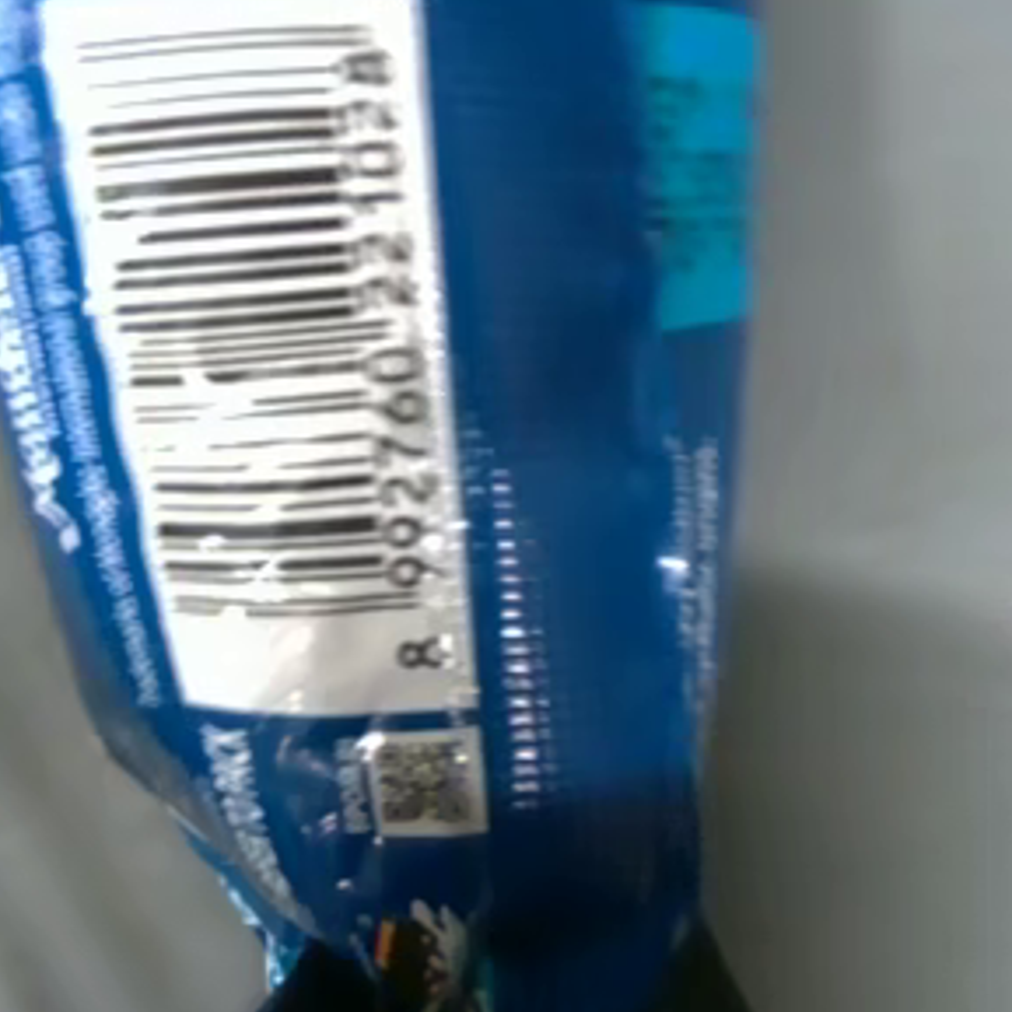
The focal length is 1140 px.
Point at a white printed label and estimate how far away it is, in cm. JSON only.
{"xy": [232, 82], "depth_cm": 6.1}
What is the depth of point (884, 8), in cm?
10.3
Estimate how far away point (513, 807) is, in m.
0.071
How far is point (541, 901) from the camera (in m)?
0.072
